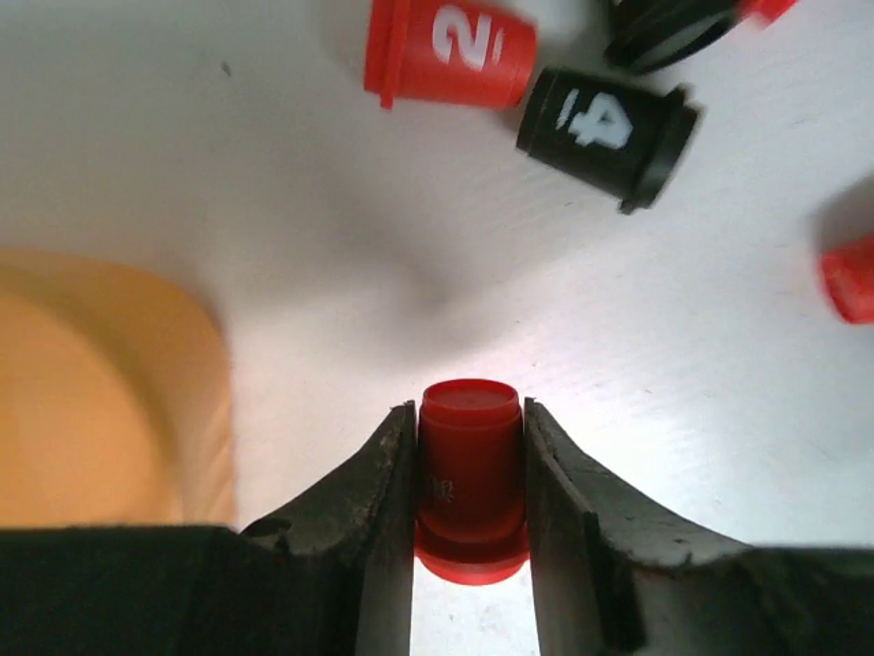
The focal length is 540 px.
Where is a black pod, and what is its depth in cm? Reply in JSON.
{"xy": [615, 135], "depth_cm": 13.2}
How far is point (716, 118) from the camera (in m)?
0.16
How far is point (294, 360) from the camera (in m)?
0.19
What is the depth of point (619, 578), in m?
0.06
